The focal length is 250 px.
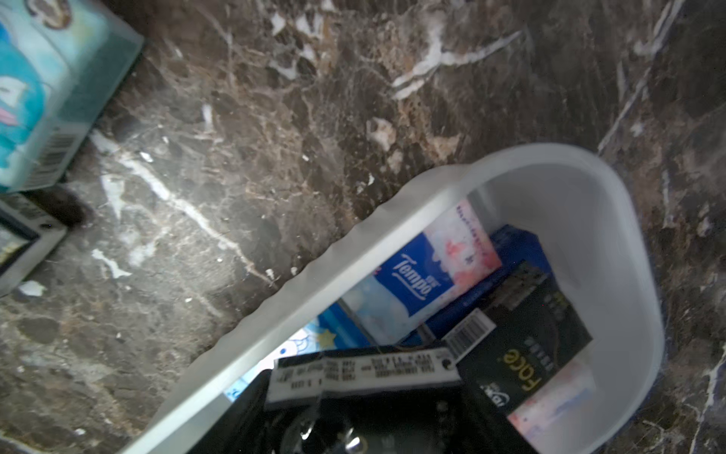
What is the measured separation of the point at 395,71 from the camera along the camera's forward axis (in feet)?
0.407

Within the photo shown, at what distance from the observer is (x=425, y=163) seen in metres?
0.140

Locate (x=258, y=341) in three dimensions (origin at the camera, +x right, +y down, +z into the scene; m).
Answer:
(-0.032, 0.032, 0.081)

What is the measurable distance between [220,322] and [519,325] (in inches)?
6.09

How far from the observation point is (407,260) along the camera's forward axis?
0.379ft

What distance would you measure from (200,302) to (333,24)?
14.8 centimetres

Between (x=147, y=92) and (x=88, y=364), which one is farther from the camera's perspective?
(x=88, y=364)

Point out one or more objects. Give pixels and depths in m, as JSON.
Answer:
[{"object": "dark blue pack", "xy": [515, 244], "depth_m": 0.136}, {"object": "black Face pack", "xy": [526, 354], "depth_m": 0.114}, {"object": "white-and-pink Tempo pack", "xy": [424, 275], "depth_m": 0.118}, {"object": "white label strip", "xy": [362, 373], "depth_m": 0.082}]

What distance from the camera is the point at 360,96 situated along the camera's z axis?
12.5 centimetres

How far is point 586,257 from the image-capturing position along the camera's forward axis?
0.376ft

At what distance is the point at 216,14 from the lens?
106 millimetres

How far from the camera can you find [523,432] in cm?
13.5

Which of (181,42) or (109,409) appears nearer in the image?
(181,42)

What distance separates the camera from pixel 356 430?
0.250 ft

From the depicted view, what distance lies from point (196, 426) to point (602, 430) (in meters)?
0.225

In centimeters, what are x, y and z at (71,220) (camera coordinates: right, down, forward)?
(-13.5, -0.6, 11.9)

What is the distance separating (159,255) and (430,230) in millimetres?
136

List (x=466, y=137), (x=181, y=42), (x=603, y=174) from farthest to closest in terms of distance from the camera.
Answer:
(x=466, y=137) > (x=181, y=42) > (x=603, y=174)
